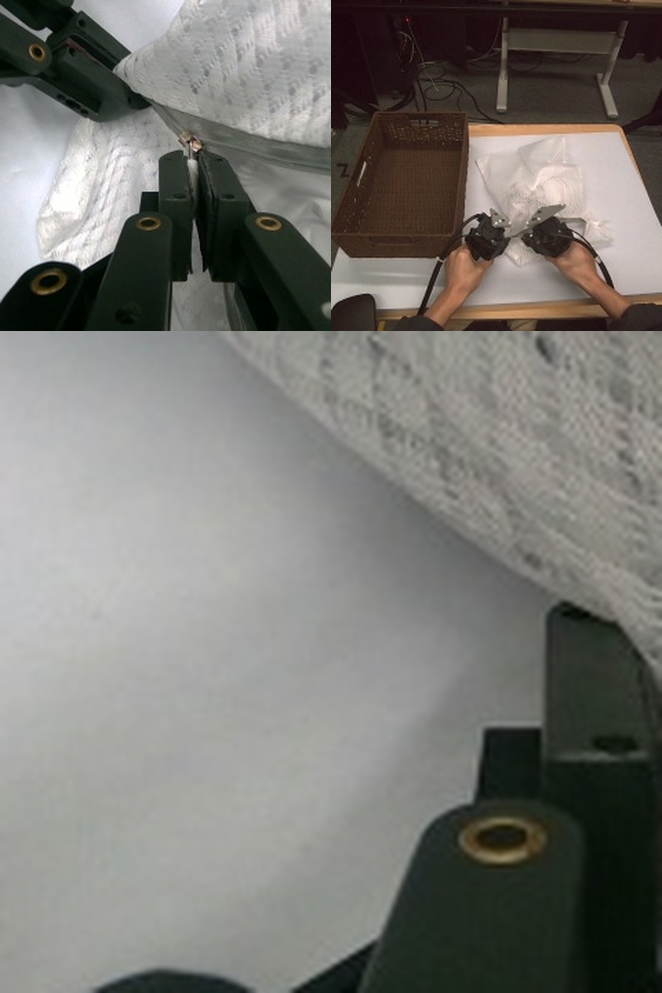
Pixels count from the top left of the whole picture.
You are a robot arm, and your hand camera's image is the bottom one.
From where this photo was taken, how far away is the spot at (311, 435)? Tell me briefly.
129 mm, roughly.
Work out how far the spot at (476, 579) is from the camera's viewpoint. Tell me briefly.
Roughly 119 mm from the viewpoint.
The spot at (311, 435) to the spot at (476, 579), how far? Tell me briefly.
Close to 28 mm.
